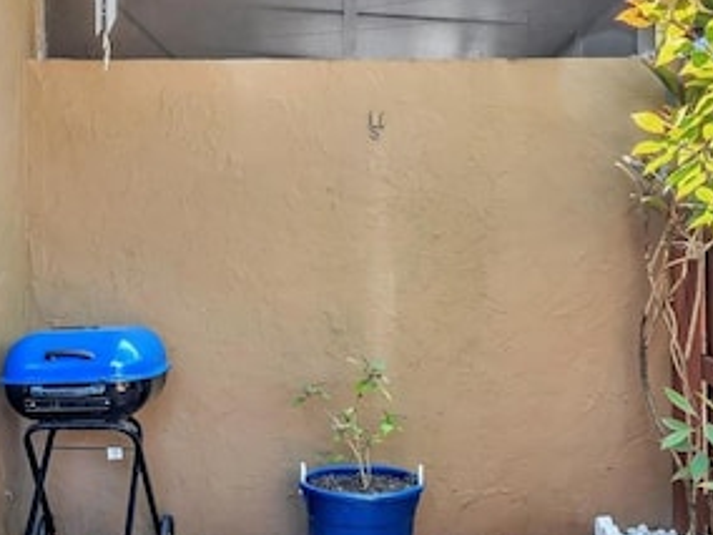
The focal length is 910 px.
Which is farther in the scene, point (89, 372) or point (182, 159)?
point (182, 159)

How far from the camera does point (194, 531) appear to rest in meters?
3.70

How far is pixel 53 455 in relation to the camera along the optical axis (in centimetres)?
370

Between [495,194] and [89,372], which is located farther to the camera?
[495,194]

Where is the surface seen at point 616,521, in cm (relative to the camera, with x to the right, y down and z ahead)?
(107, 104, 371)

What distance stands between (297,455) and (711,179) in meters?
2.01

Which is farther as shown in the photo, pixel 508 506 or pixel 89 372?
pixel 508 506

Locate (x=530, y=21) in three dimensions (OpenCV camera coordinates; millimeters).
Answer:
(733, -1030, 3841)

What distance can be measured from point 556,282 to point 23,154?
86.9 inches

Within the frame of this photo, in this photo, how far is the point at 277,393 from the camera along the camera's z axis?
3.71m

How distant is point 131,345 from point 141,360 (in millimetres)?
63

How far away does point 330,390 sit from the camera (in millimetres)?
3698

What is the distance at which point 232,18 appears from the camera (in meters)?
3.80

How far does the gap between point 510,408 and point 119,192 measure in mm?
1817

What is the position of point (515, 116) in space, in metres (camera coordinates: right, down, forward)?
(0.64, -0.61, 3.68)

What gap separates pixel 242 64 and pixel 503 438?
1.85 m

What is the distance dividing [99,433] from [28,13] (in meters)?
1.72

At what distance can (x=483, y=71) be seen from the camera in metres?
3.69

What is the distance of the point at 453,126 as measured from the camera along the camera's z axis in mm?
3684

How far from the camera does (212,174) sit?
3.70 metres

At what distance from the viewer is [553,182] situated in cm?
369
